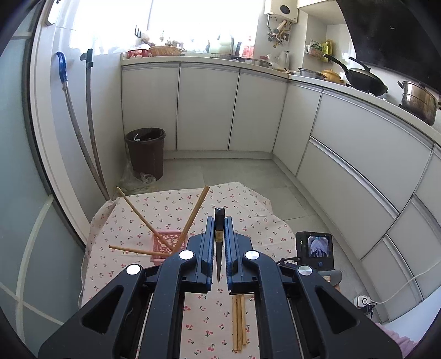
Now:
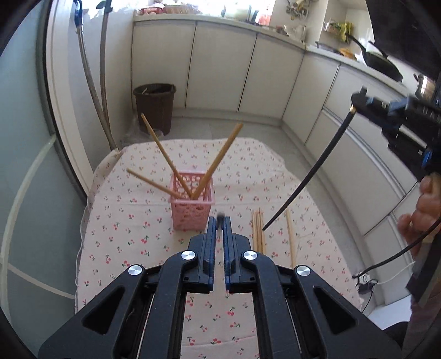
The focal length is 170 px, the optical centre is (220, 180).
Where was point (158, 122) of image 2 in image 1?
[149, 168]
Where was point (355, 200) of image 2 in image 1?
[349, 226]
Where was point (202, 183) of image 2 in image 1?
[180, 239]
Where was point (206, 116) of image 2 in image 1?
[197, 156]
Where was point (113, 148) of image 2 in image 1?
[107, 199]
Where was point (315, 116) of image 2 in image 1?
[303, 146]
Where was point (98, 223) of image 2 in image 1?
[96, 270]
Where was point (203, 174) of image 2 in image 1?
[180, 232]
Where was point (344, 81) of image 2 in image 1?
[328, 107]
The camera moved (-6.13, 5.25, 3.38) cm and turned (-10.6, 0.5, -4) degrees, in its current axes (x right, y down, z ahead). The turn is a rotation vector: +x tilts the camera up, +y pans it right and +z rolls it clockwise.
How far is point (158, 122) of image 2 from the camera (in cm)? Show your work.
Match in image 1: (149, 168)
Lens distortion: too large to triangulate
Depth ≈ 90.4 cm
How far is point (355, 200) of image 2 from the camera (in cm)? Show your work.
Match in image 1: (349, 226)
Lens distortion: too large to triangulate
Depth ≈ 67.4 cm
